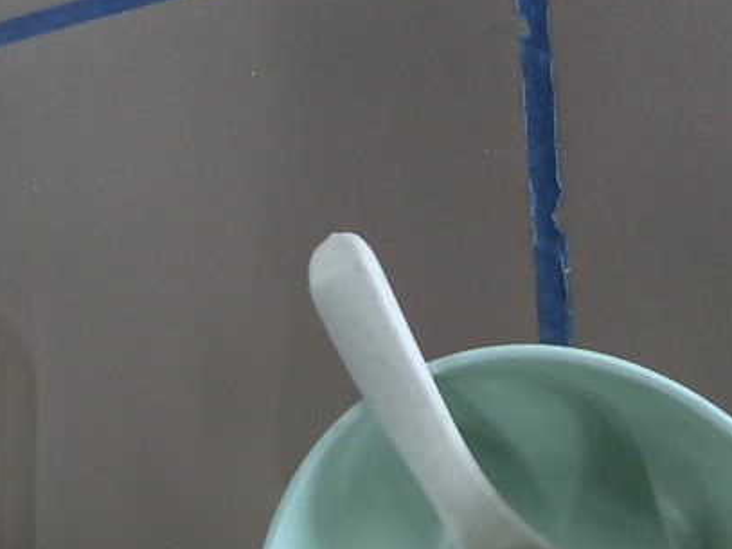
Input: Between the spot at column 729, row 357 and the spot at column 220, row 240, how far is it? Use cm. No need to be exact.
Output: 17 centimeters.
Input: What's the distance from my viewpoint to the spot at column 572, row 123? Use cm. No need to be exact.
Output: 24 centimeters.
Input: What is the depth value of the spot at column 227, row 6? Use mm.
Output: 299 millimeters.
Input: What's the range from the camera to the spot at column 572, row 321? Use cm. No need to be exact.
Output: 23 centimeters.
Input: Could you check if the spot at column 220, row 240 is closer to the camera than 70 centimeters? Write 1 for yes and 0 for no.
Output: 1
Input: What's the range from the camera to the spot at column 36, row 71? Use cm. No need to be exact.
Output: 34 centimeters.
